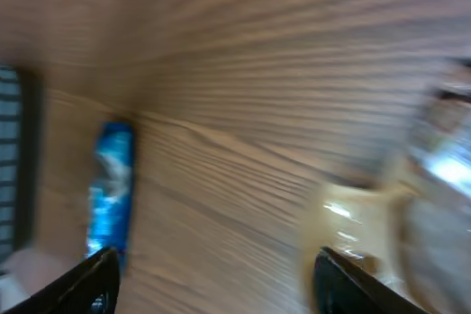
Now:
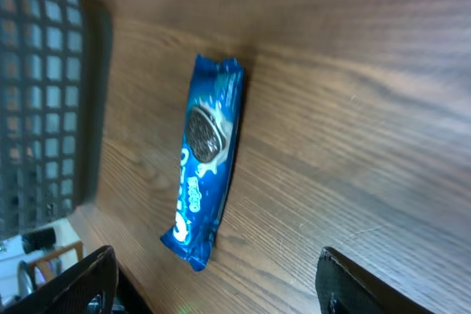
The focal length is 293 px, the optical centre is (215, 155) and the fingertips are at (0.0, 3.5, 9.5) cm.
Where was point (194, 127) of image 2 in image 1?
[102, 171]
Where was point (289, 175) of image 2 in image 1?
[167, 201]
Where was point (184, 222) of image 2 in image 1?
[96, 245]
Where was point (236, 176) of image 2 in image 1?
[134, 206]
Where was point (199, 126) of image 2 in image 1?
[106, 170]
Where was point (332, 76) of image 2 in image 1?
[183, 133]
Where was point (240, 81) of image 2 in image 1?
[129, 137]
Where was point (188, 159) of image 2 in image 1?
[98, 195]
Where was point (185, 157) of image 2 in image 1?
[95, 193]
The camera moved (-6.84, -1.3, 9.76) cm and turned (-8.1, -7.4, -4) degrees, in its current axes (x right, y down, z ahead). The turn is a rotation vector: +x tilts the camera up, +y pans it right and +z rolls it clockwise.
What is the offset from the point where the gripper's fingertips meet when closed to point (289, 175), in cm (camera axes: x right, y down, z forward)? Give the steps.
Match in image 1: (167, 201)
Lens distortion: small
With the camera's turn undone = (167, 201) rotated by (8.1, 7.4, 4) degrees = (204, 157)
Shift in x = 204 − 289 = -85 px
Pixels from centre = 204 − 215 = -11 px
Depth = (focal length × move right − pixels from centre × move ahead) / shift = (293 × (-6.84) − (-11) × 9.76) / (-85) = (-2004.12 − (-107.36)) / (-85) = -1896.76 / (-85) = 22.3 cm
Right of the camera = (x − centre x) × depth / focal length = (289 − 215) × 22.3 / 293 = 5.6 cm
Down from the camera = (y − centre y) × depth / focal length = (175 − 155) × 22.3 / 293 = 1.5 cm
From the fingertips = (right, down, depth) − fingertips = (5.6, 1.5, 22.3) − (0.0, 3.5, 9.5) = (5.6, -2.0, 12.8) cm
Between the fingers? no
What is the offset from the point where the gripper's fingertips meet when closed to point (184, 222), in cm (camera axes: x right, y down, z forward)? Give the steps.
Match in image 1: (96, 245)
Lens distortion: small
With the camera's turn undone = (96, 245) rotated by (8.1, 7.4, 4) degrees = (137, 192)
Shift in x = 137 − 184 = -47 px
Pixels from centre = 137 − 215 = -78 px
Depth = (focal length × move right − pixels from centre × move ahead) / shift = (293 × (-6.84) − (-78) × 9.76) / (-47) = (-2004.12 − (-761.28)) / (-47) = -1242.84 / (-47) = 26.4 cm
Right of the camera = (x − centre x) × depth / focal length = (184 − 215) × 26.4 / 293 = -2.8 cm
Down from the camera = (y − centre y) × depth / focal length = (222 − 155) × 26.4 / 293 = 6.0 cm
From the fingertips = (right, down, depth) − fingertips = (-2.8, 6.0, 26.4) − (0.0, 3.5, 9.5) = (-2.8, 2.5, 16.9) cm
Between the fingers? no
